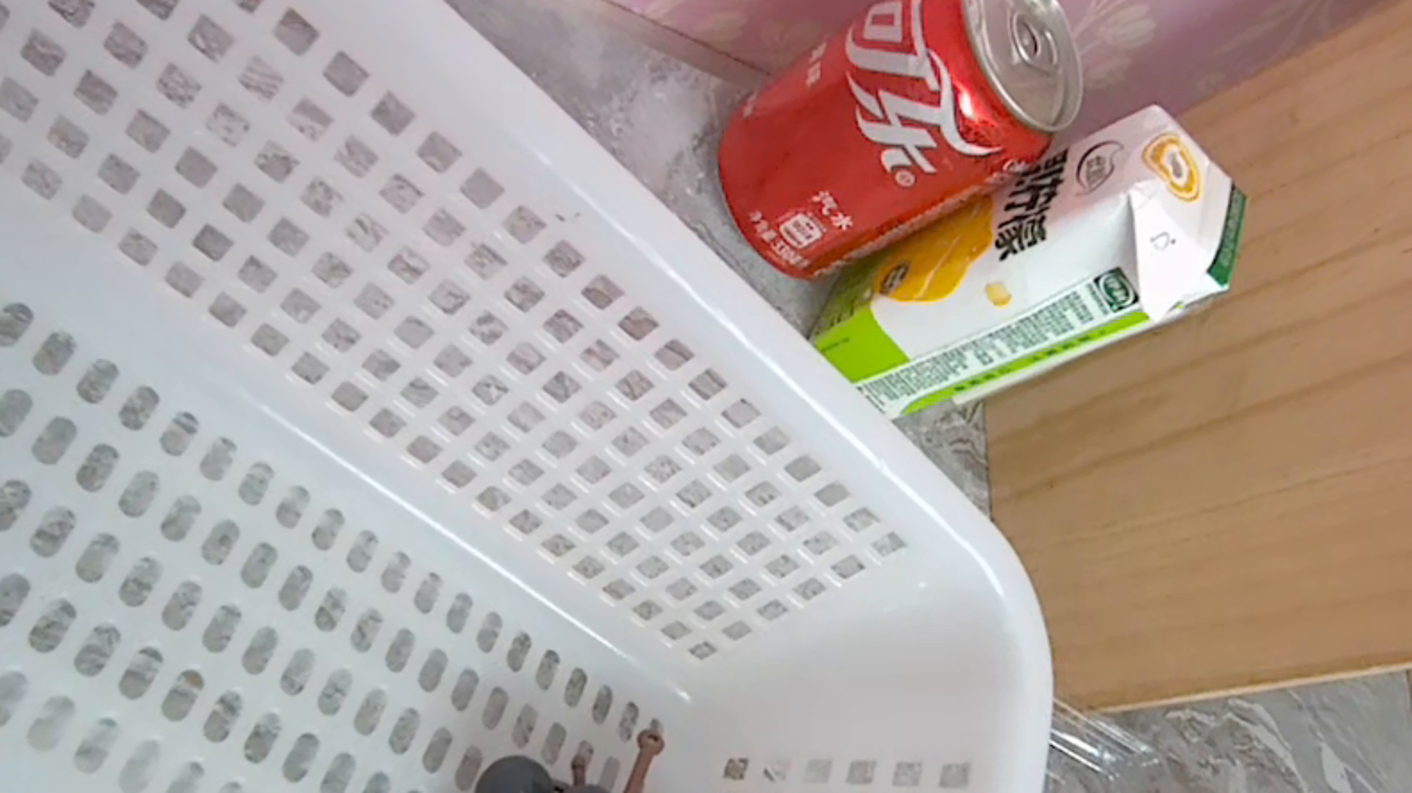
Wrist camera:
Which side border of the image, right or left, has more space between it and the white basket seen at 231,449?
right

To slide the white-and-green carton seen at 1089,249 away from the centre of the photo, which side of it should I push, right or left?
left

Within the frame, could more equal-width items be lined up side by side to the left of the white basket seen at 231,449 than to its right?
no

